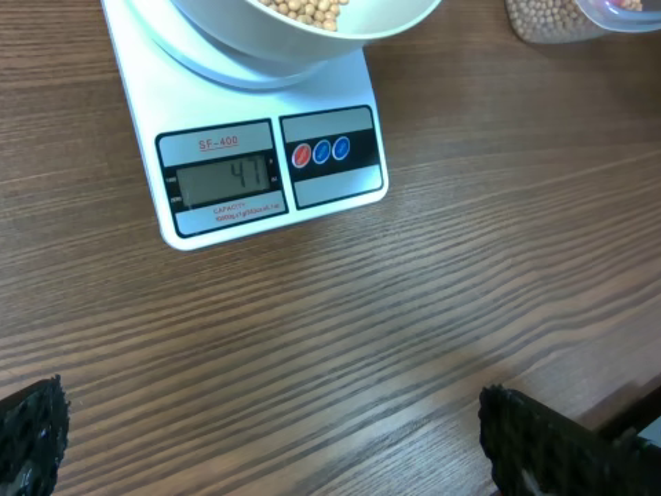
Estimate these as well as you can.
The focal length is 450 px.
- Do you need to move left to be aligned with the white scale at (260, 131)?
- yes
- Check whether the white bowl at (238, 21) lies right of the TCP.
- no
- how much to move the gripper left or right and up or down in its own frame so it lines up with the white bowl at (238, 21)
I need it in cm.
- 1.9 cm left and 7.6 cm up
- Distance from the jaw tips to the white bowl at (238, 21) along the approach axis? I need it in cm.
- 13.6 cm
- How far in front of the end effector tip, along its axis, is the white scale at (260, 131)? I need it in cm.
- 18.6 cm
